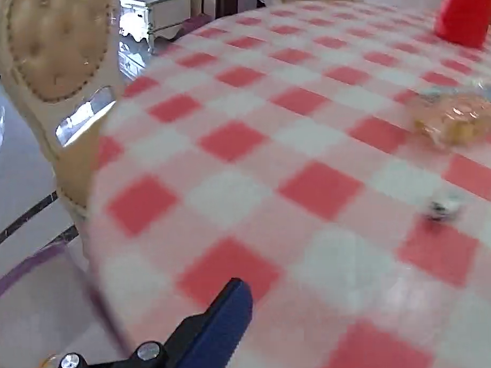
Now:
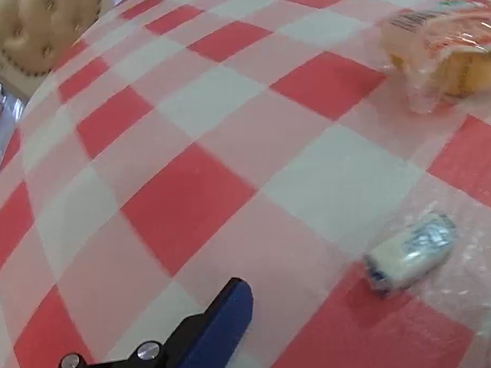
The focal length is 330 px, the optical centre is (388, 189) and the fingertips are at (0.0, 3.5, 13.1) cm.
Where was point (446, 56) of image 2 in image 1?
[449, 122]
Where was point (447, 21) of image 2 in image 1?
[447, 103]
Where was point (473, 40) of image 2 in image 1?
[461, 113]
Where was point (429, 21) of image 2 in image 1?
[437, 103]
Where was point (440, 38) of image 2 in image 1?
[445, 111]
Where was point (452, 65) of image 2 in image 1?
[451, 127]
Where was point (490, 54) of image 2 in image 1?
[470, 121]
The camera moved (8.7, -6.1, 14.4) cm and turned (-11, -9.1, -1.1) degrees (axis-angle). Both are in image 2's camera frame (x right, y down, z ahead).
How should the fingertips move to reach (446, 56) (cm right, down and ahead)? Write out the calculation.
Match in image 1: (449, 122)
Lens distortion: significant, but it mostly cancels in the depth
Without the rotation = (449, 122) rotated by (11, 9.1, 1.1) degrees = (513, 49)
Disparity in x = 513 - 446 = 67 px
Pixels from centre = 513 - 388 = 125 px
Depth = (focal length * move right - pixels from centre * move ahead) / disparity = (330 * 8.7 - 125 * 14.4) / 67 = (2871 - 1800) / 67 = 1071 / 67 = 16.0 cm
Right of the camera: about 3.0 cm
Down from the camera: about -6.9 cm
From the fingertips = (right, down, depth) - fingertips = (3.0, -6.9, 16.0) - (0.0, 3.5, 13.1) = (3.0, -10.4, 2.9) cm
Between the fingers? no
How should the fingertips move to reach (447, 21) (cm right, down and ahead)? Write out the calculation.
Match in image 1: (447, 103)
Lens distortion: significant, but it mostly cancels in the depth
Without the rotation = (447, 103) rotated by (11, 9.1, 1.1) degrees = (513, 27)
Disparity in x = 513 - 447 = 66 px
Pixels from centre = 513 - 388 = 125 px
Depth = (focal length * move right - pixels from centre * move ahead) / disparity = (330 * 8.7 - 125 * 14.4) / 66 = (2871 - 1800) / 66 = 1071 / 66 = 16.2 cm
Right of the camera: about 3.3 cm
Down from the camera: about -9.2 cm
From the fingertips = (right, down, depth) - fingertips = (3.3, -9.2, 16.2) - (0.0, 3.5, 13.1) = (3.3, -12.7, 3.1) cm
Between the fingers? no
